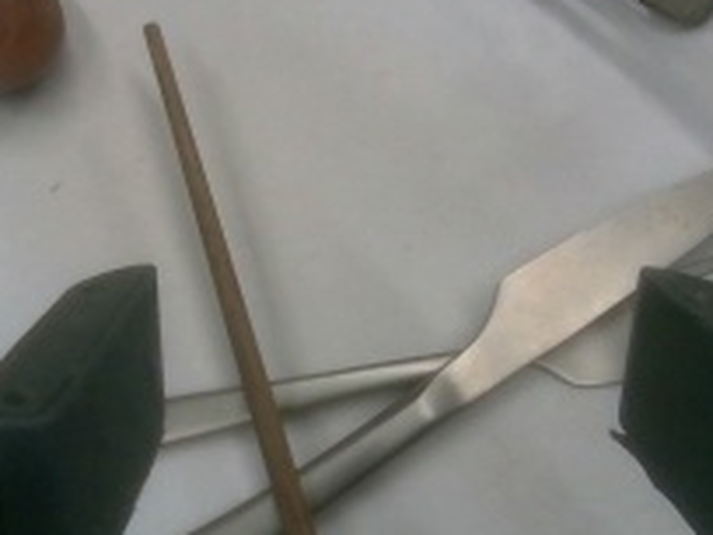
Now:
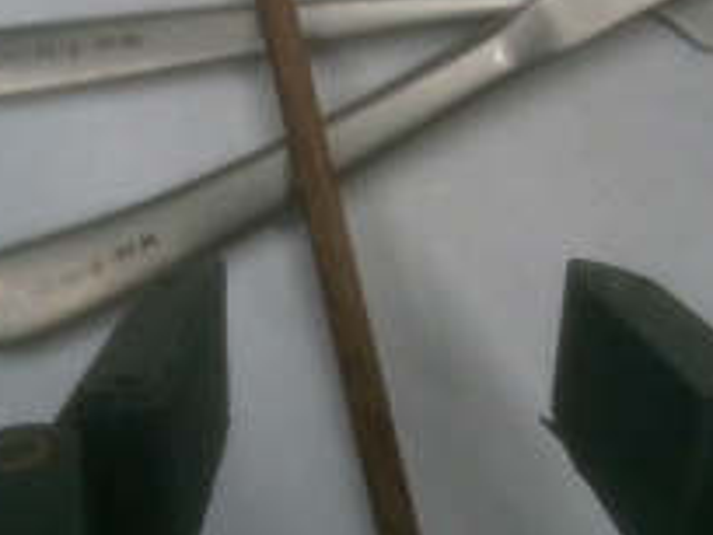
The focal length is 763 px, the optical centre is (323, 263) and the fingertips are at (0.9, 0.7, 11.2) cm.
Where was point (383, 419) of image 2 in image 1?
out of view
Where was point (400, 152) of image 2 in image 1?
[360, 488]
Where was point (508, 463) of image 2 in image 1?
out of view
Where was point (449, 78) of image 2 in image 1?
[391, 428]
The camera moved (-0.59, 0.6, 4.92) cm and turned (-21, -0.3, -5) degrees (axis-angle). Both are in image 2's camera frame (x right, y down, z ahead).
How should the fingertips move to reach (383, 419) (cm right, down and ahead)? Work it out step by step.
Match in image 1: out of view, so can't triangulate
Depth by eye ≈ 13.1 cm
Right of the camera = (x - centre x) * depth / focal length = (383 - 323) * 13.1 / 763 = 1.0 cm
Down from the camera = (y - centre y) * depth / focal length = (419 - 263) * 13.1 / 763 = 2.7 cm
From the fingertips = (right, down, depth) - fingertips = (1.0, 2.7, 13.1) - (0.9, 0.7, 11.2) = (0.1, 2.0, 1.9) cm
Between the fingers? no
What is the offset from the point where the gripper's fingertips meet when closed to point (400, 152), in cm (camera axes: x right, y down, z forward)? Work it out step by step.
Match in image 1: (360, 488)
Lens distortion: small
Without the rotation = (360, 488) rotated by (21, 0.3, 5) degrees = (356, 205)
Parallax in y = 205 - 152 = 53 px
Pixels from centre = 205 - 263 = -58 px
Depth = (focal length * move down - pixels from centre * move ahead) / parallax = (763 * 0.6 - (-58) * 4.92) / 53 = (457.8 - (-285.36)) / 53 = 743.16 / 53 = 14.0 cm
Right of the camera = (x - centre x) * depth / focal length = (400 - 323) * 14.0 / 763 = 1.4 cm
Down from the camera = (y - centre y) * depth / focal length = (152 - 263) * 14.0 / 763 = -2.0 cm
From the fingertips = (right, down, depth) - fingertips = (1.4, -2.0, 14.0) - (0.9, 0.7, 11.2) = (0.5, -2.7, 2.8) cm
Between the fingers? no
